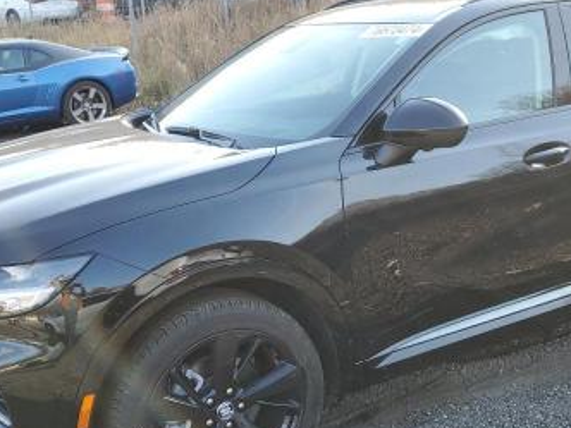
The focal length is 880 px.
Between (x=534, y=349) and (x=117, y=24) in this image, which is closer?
(x=534, y=349)

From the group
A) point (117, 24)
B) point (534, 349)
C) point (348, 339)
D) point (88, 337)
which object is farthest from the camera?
point (117, 24)

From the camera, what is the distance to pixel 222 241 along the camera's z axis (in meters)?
2.90

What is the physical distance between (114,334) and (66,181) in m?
0.65

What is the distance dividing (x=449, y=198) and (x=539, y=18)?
982 millimetres

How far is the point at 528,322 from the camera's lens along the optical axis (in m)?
3.63

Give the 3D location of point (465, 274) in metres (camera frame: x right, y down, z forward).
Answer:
(0.71, 0.24, 3.42)

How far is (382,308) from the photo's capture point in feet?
10.7

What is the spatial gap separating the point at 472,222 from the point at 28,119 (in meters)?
9.98

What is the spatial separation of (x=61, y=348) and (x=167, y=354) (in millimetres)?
332

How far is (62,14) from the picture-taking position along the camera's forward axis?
78.2 ft

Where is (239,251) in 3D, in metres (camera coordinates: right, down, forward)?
(-0.15, 0.13, 2.93)

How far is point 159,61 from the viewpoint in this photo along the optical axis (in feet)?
48.3

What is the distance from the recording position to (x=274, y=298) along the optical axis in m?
3.13

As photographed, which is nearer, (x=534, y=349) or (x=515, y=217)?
(x=515, y=217)

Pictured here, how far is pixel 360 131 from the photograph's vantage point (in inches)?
128

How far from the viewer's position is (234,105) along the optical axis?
3865mm

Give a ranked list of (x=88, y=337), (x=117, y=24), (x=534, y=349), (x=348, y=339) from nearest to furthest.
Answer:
(x=88, y=337) → (x=348, y=339) → (x=534, y=349) → (x=117, y=24)

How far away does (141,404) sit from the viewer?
2815 mm

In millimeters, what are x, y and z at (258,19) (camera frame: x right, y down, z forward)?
(-432, -3246, 14936)

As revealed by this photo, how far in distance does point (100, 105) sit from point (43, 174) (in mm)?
9896

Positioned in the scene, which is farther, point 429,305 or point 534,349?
point 534,349

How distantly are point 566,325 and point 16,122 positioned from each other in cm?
994
